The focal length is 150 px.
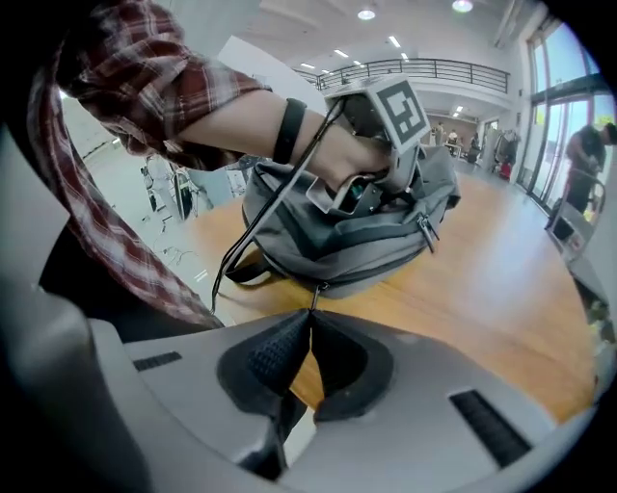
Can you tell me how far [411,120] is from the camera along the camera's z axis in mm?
99

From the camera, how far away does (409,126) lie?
10.1 centimetres
